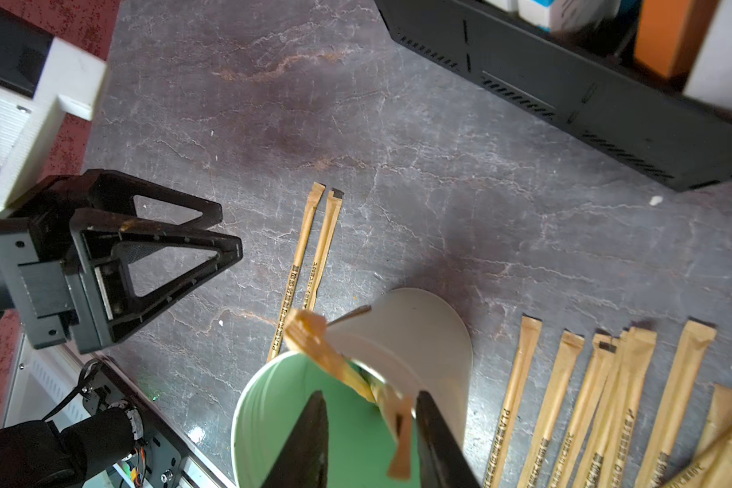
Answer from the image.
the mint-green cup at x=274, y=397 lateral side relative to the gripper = left
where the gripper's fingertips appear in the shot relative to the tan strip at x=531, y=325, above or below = below
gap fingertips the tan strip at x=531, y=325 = 18.9 centimetres
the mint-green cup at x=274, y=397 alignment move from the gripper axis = left: 5.6 centimetres and down: 5.6 centimetres
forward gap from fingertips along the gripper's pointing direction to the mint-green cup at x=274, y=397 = 4.8 centimetres
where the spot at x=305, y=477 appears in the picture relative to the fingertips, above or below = below
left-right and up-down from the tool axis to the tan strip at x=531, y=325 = right: 12.3 centimetres and down: 7.3 centimetres
